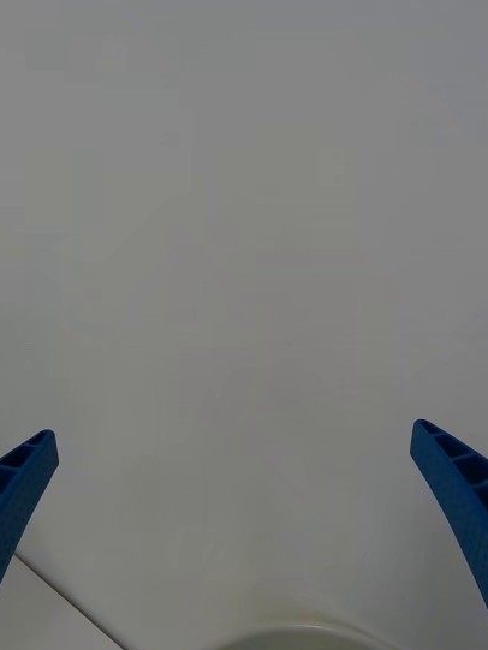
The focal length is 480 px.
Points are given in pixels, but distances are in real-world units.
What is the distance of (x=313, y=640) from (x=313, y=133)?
0.290 metres

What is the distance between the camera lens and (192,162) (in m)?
0.262

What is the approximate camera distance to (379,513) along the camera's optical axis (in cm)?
25.6

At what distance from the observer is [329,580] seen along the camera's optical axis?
292 millimetres

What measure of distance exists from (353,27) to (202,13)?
3.24 inches

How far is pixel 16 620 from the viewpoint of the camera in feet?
1.882

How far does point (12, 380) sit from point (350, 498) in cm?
36.5

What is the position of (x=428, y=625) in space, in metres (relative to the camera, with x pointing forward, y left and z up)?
(0.261, -0.099, -0.162)

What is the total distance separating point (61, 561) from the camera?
0.554m

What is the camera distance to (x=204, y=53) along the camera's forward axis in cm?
23.6

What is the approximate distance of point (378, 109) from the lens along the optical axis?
0.199 meters

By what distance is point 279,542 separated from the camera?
12.17 inches

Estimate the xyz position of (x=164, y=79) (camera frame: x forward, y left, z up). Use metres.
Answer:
(0.255, 0.045, 0.137)

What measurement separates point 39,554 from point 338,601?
448 mm

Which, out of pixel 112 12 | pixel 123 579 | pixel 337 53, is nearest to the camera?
pixel 337 53

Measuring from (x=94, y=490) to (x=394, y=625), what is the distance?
0.279 meters

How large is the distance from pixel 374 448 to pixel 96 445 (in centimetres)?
25.8

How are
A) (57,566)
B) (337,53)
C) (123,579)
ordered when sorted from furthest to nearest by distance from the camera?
(57,566) > (123,579) > (337,53)

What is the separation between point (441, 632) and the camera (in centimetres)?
25.8

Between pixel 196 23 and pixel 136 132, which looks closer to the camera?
pixel 196 23

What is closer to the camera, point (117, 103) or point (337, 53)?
point (337, 53)

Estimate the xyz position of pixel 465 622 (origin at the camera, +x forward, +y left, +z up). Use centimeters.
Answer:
(24.8, -11.3, -15.2)
